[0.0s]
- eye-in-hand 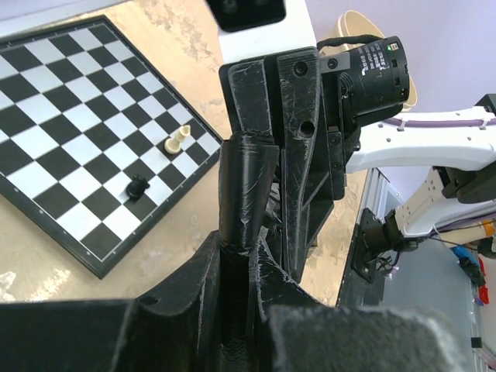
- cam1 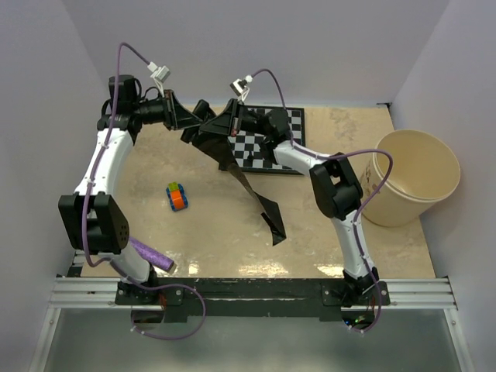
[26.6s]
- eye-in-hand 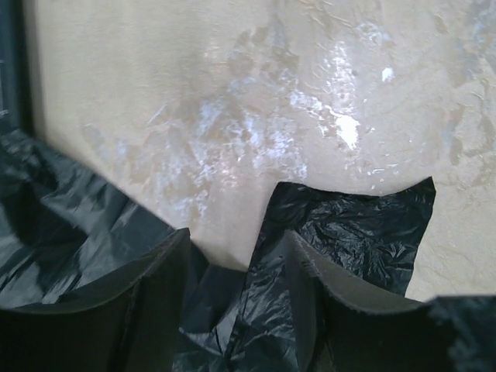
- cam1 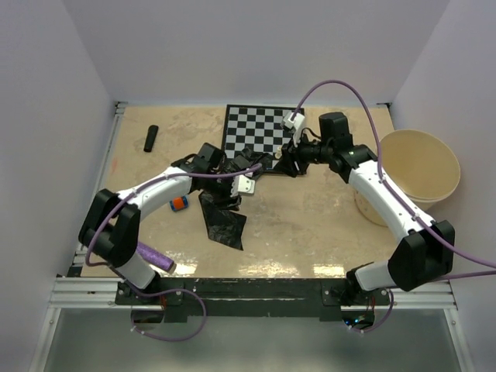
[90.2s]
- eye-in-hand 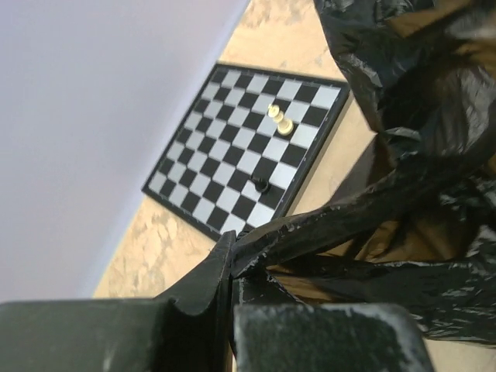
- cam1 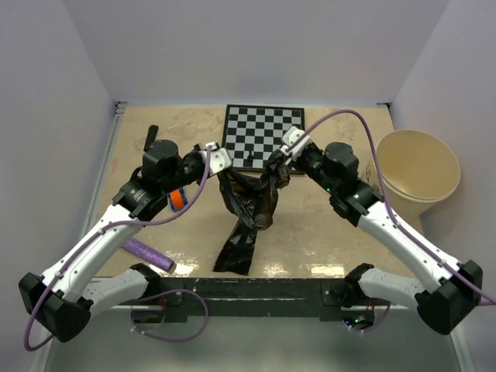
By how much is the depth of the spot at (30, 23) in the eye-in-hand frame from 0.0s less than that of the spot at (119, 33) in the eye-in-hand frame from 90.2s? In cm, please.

10 centimetres

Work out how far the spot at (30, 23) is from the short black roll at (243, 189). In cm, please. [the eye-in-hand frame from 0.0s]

53 centimetres

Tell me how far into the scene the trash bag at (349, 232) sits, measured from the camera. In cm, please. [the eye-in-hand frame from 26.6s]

22 centimetres

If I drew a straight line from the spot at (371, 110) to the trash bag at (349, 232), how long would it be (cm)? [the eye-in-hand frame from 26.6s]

9 centimetres

